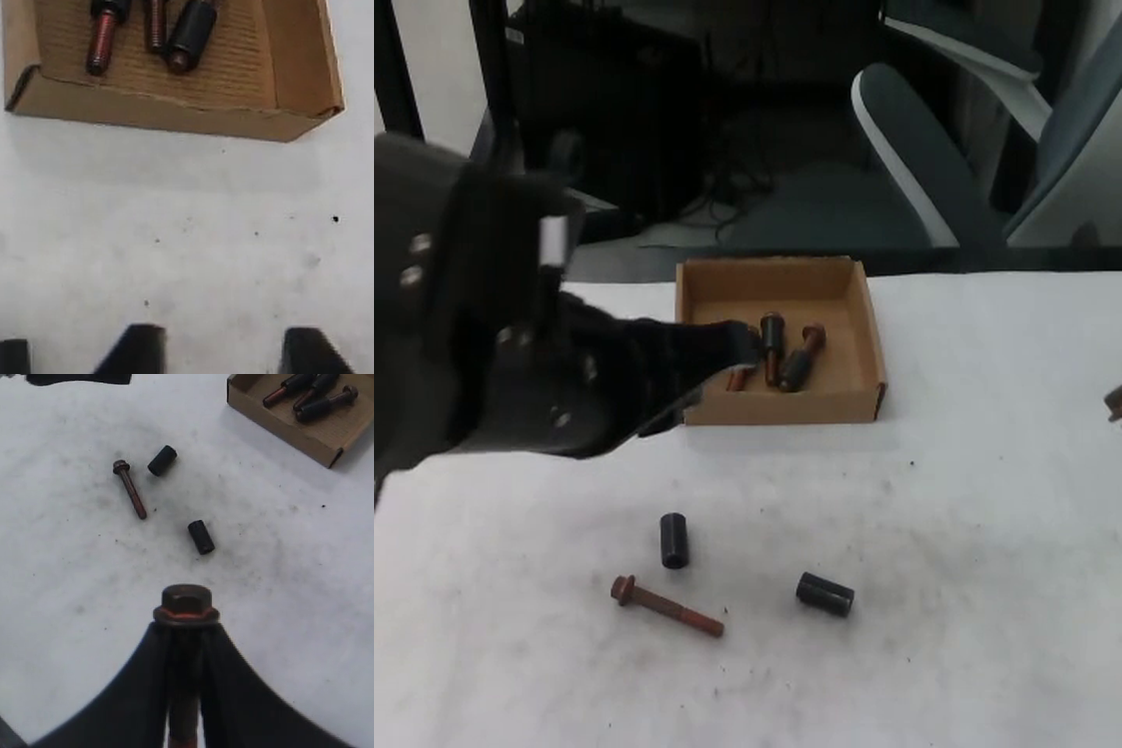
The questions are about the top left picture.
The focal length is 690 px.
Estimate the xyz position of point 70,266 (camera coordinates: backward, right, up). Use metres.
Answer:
(-0.281, -0.047, -0.032)

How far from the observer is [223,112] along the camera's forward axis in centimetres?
30.6

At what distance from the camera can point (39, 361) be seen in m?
0.262

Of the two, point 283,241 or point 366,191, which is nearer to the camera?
point 283,241

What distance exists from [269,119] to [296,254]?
0.067 meters

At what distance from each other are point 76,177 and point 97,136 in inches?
0.89

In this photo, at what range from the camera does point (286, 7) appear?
0.365 metres

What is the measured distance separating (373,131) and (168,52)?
134 mm

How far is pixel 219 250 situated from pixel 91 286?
64 millimetres

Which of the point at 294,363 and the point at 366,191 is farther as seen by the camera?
the point at 366,191

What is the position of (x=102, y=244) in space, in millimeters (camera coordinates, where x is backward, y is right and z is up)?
(-291, -35, -24)

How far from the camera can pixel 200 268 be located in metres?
0.307

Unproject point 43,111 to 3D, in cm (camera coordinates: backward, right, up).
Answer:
(-29.0, -5.9, 3.1)

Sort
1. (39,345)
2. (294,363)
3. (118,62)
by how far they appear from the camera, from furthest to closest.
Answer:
(118,62), (39,345), (294,363)

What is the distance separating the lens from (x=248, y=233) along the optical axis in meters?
0.325

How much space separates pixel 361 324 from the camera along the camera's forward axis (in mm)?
336

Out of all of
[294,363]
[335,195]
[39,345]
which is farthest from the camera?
[335,195]

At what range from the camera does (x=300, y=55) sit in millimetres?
351

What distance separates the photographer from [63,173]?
294 millimetres

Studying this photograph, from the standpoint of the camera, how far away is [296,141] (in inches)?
14.16

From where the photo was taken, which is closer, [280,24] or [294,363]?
[294,363]

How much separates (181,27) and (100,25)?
0.040m

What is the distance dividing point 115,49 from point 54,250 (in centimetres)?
10.3
